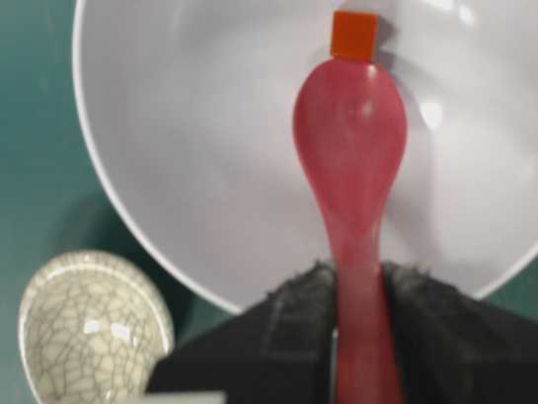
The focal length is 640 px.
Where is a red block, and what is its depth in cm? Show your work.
Position in the image: (354, 34)
Edge pixels: (332, 33), (375, 38)
Size in pixels = √((375 − 332)² + (38 − 33)²) = 43 px
Physical size ≈ 1.4 cm
Distance from the camera = focal length × physical size ÷ size in pixels = 640 × 1.4 ÷ 43 = 20.8 cm
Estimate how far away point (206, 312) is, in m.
0.275
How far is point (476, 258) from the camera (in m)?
0.205
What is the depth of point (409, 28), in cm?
22.3
